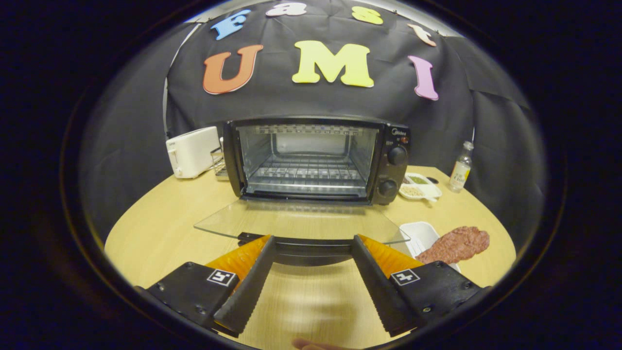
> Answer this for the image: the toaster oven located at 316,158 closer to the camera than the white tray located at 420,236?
Nope.
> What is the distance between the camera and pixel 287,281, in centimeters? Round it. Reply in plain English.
The range from the camera to pixel 287,281 is 16 centimeters.
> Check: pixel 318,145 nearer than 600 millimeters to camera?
Yep.
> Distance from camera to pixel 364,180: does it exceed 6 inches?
Yep.
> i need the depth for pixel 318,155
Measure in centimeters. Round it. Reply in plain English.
The distance between the lens and pixel 318,155 is 49 centimeters.
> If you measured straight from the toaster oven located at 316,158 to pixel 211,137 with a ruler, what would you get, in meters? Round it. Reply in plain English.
Measured point to point, the toaster oven located at 316,158 and pixel 211,137 are 0.41 meters apart.
